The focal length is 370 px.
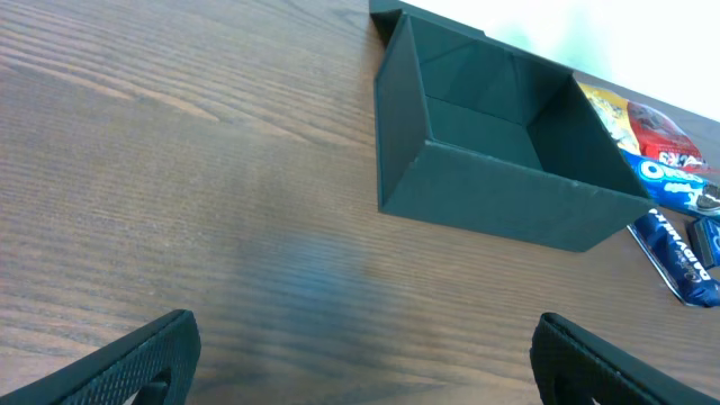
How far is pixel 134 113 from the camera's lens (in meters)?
0.266

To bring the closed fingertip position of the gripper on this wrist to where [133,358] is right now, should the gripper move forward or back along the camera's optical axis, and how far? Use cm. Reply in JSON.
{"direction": "back", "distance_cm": 2.4}

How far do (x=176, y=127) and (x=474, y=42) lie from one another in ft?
0.936

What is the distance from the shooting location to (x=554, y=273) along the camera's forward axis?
31.0 centimetres

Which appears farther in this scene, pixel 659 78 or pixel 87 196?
pixel 659 78

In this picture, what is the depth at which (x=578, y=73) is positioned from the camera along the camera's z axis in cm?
64.3

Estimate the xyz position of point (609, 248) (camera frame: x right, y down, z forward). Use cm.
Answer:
(24.3, 4.4, 35.8)

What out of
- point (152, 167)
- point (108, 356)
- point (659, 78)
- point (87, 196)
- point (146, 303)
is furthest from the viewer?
point (659, 78)

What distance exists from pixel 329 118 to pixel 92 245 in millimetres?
206

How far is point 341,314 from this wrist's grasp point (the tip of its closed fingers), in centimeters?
13.6

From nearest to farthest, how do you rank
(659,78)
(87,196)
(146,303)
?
(146,303)
(87,196)
(659,78)

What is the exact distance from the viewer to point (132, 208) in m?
0.222

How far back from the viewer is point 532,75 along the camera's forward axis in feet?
1.278

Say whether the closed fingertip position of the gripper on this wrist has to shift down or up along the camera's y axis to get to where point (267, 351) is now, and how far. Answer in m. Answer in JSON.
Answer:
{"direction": "down", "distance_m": 0.047}

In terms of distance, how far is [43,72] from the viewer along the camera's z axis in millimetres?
261

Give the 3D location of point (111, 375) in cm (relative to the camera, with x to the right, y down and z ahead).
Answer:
(-4.5, 3.1, 6.5)

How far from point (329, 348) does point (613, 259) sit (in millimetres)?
297

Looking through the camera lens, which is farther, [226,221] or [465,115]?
[465,115]

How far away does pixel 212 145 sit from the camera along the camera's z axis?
272 millimetres

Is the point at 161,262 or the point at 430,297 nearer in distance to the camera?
the point at 161,262

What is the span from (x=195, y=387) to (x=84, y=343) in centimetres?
5.7

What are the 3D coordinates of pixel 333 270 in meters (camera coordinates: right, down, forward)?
(-0.020, 0.045, 0.243)

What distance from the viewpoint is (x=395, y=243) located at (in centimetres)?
27.4

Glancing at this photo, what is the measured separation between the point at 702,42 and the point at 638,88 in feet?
0.346

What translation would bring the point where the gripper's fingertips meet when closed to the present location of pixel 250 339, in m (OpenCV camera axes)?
(-0.061, 0.041, 0.105)

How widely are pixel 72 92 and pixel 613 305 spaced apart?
45.8 centimetres

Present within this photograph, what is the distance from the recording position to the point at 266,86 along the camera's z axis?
33.5 centimetres
